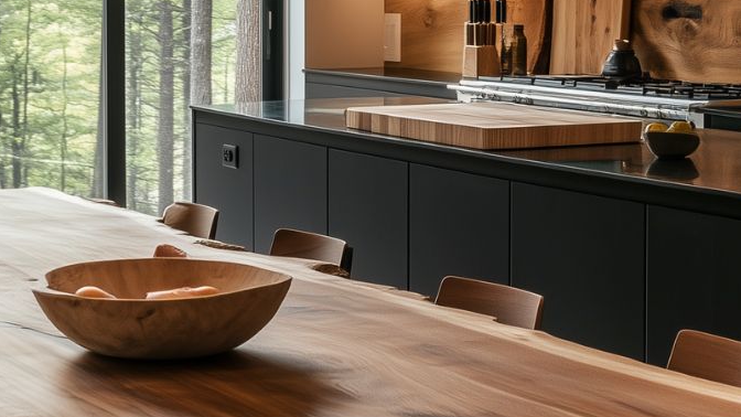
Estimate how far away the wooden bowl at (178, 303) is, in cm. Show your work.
Edge pixels: (33, 297), (285, 297)
Physical size: about 34.3 cm
Size in the image = 285 - 33 = 252 px
Focal length: about 1590 px
Depth = focal length * physical size / size in the image = 1590 * 34.3 / 252 = 216.4 cm
